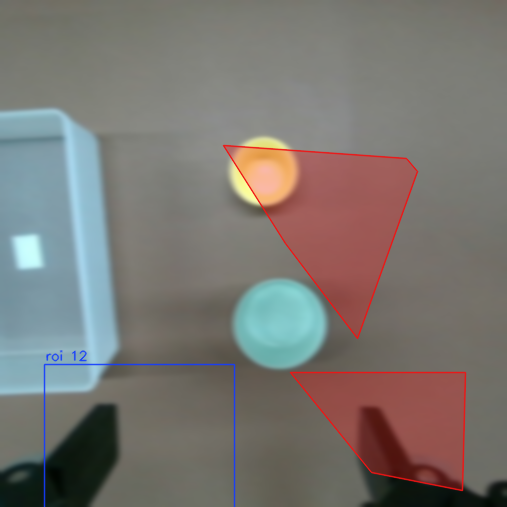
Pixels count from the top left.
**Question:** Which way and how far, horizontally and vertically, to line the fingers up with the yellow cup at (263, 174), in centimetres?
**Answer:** right: 0.6, up: 13.8

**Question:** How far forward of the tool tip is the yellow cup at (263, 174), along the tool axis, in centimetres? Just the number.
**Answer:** 39.0

